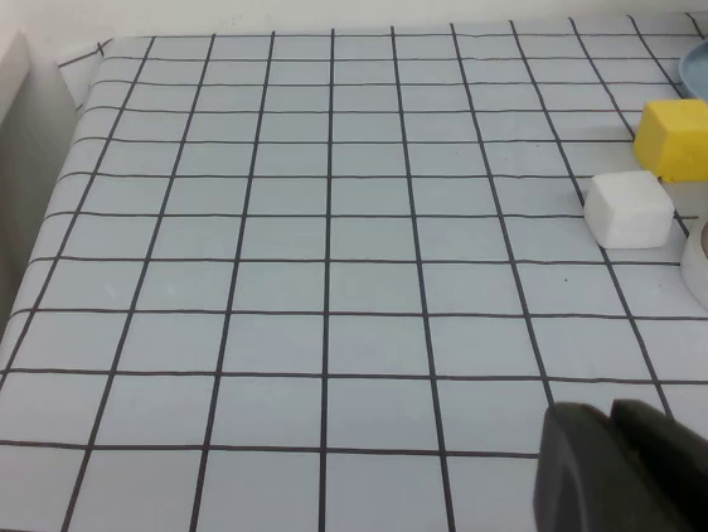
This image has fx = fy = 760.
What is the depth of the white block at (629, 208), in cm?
41.5
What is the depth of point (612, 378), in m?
0.34
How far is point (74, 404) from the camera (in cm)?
32.9
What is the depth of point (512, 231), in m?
0.42
